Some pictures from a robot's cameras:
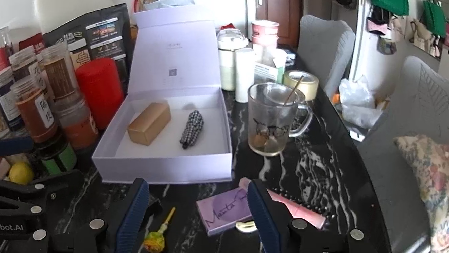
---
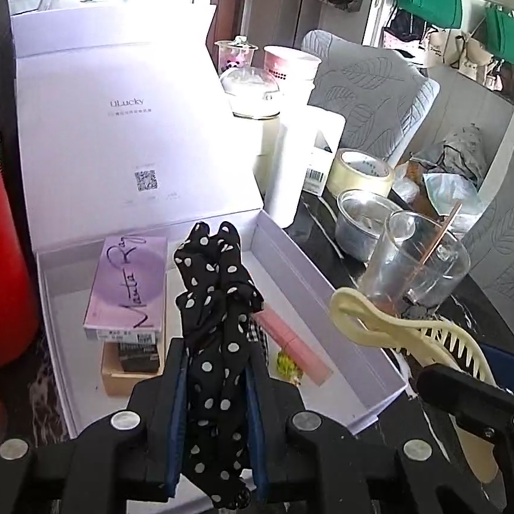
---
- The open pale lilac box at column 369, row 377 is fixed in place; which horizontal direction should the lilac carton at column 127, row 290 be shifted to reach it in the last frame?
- Right
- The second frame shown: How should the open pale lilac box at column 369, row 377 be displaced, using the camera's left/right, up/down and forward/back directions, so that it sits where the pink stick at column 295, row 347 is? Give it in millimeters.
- 63mm to the left; 28mm up; 3mm forward
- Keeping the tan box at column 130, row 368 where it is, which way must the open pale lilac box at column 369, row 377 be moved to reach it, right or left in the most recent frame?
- Left
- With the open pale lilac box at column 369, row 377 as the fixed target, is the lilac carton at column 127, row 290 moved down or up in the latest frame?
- Down
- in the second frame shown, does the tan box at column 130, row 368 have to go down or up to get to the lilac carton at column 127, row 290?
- Up
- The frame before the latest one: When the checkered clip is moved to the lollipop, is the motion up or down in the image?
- Down
